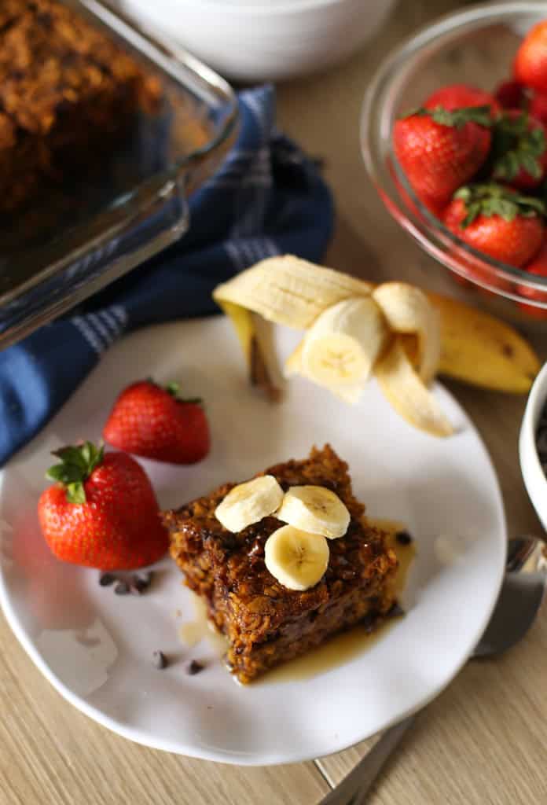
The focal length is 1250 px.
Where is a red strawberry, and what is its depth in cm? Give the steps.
Position in the image: (100, 511)
Edges: (54, 453), (150, 563)
Apparent span = sqrt((150 - 54)^2 + (563 - 453)^2) = 146 px
Physical span: about 6.0 cm
Depth = focal length * physical span / apparent span = 1250 * 6.0 / 146 = 51.4 cm
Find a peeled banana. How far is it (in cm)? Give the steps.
Position in the image: (370, 337)
Edges: (215, 299), (534, 376)
Apparent span = sqrt((534 - 215)^2 + (376 - 299)^2) = 328 px
Physical span: about 14.6 cm
Depth = focal length * physical span / apparent span = 1250 * 14.6 / 328 = 55.6 cm
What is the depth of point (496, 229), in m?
0.555
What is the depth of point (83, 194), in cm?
64.6
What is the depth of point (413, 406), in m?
0.558
